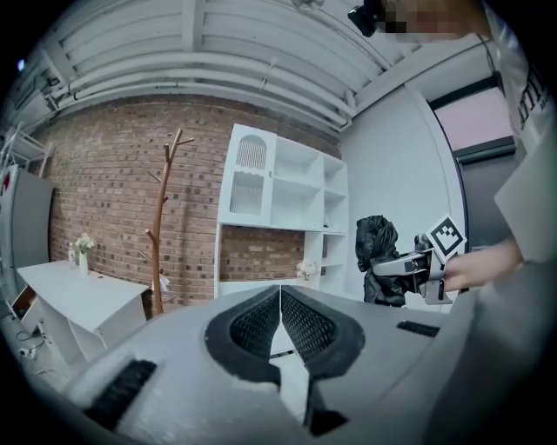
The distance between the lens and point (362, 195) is 1260 millimeters.
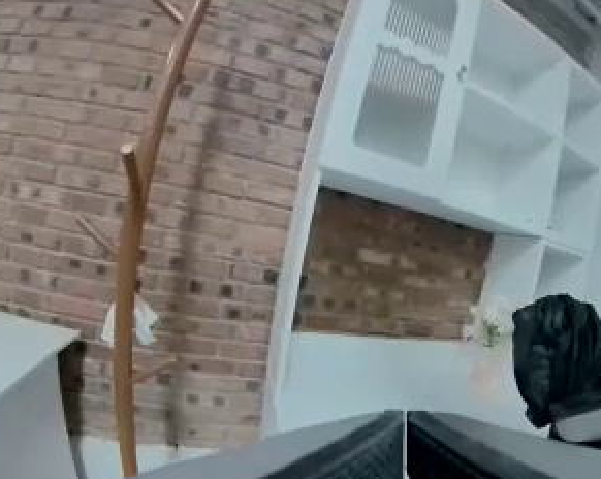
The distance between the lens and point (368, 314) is 997 millimeters.
